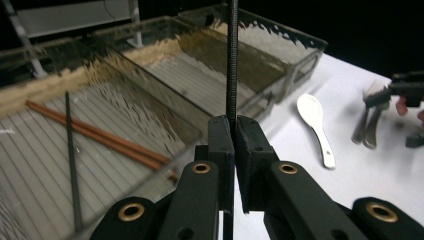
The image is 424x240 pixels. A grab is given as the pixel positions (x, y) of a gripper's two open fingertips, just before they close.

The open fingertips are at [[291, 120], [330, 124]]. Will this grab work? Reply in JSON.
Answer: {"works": true}

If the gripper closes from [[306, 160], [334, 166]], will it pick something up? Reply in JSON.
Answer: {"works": false, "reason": "off_balance"}

